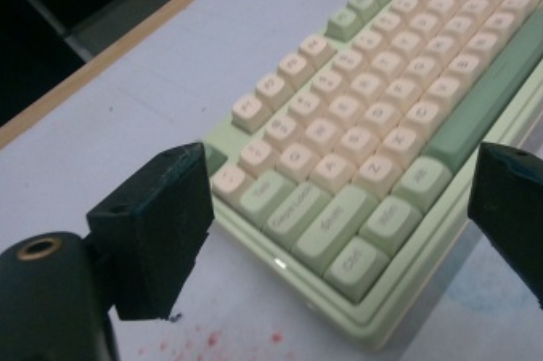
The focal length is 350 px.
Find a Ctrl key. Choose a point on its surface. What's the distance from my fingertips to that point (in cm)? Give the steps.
Where the fingertips would meet: at (338, 171), depth: about 10.8 cm
Ctrl key: at (359, 263), depth: about 13.4 cm
Forward = object depth - fingertip depth = 13.4 - 10.8 = 2.6 cm
Right of the fingertips: about 0.9 cm
Down from the fingertips: about 3.4 cm
Distance = sqrt(forward^2 + right^2 + down^2) = sqrt(2.6^2 + 0.9^2 + 3.4^2) = 4.4 cm
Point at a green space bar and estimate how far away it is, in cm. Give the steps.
Position in the image: (452, 145)
Opposite edges: (485, 73), (513, 95)
Apparent size = sqrt((513 - 485)^2 + (95 - 73)^2) = 36 px
Physical size: about 1.7 cm
Depth = focal length * physical size / apparent size = 350 * 1.7 / 36 = 16.5 cm
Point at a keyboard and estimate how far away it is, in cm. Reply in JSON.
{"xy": [428, 74], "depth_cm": 18.0}
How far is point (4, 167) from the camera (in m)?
0.301
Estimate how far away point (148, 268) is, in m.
0.071
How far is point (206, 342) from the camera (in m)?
0.163
